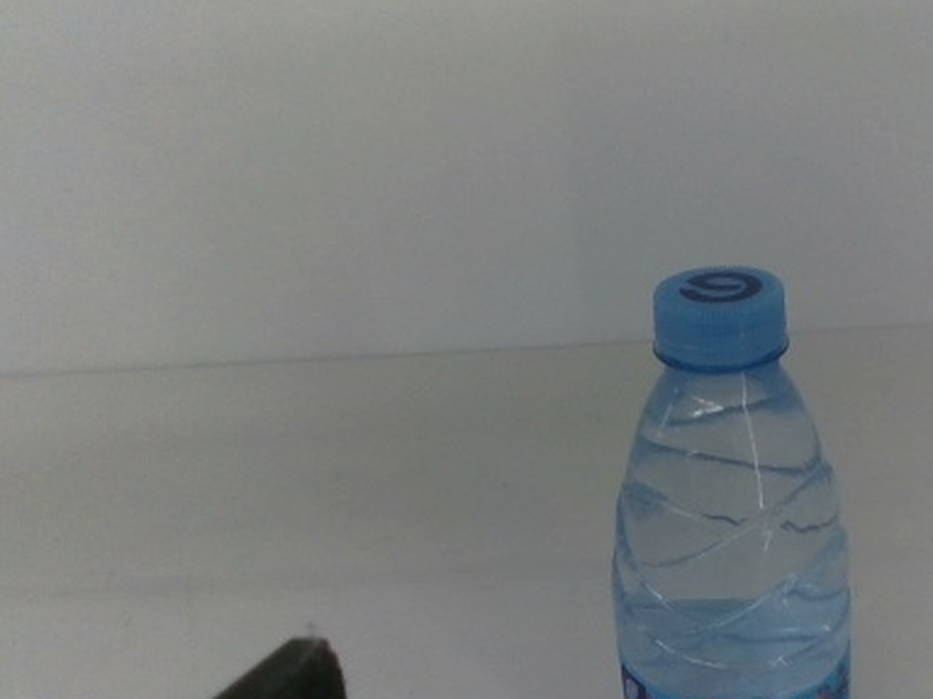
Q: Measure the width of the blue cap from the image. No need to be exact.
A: about 0.03 meters
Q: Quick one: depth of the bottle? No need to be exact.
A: about 0.27 meters
